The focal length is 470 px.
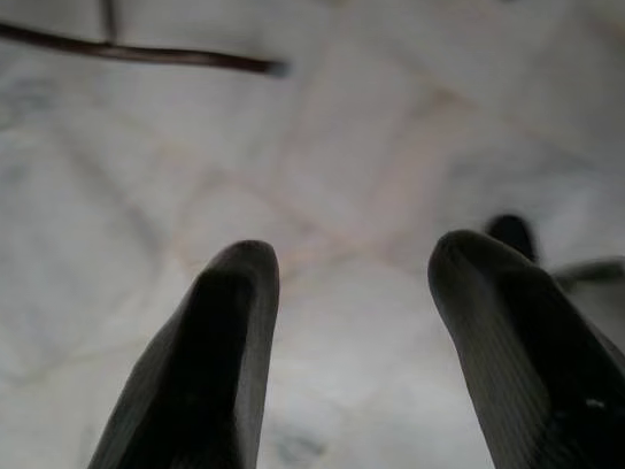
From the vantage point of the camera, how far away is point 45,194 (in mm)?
849

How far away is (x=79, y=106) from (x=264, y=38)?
0.354 metres

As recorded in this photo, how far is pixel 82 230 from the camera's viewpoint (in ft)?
2.733

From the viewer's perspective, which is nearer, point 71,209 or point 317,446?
point 317,446

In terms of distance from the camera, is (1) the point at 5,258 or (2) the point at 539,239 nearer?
(2) the point at 539,239

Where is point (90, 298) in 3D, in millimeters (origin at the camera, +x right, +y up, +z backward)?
(-397, -114, -836)

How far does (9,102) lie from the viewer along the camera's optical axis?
0.858 meters

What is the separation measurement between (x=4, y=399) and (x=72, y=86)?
1.983 feet

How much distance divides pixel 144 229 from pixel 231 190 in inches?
6.90

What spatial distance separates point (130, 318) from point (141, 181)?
242 mm

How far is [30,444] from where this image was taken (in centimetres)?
88.9

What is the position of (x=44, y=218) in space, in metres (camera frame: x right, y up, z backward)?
(-0.491, 0.029, -0.851)

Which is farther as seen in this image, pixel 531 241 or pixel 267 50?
pixel 267 50

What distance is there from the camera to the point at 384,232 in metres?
0.672

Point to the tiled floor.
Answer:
(331, 118)

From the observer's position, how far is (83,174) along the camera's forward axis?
2.718ft

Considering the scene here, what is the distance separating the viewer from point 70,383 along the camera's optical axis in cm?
85.7

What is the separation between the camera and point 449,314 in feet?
0.308
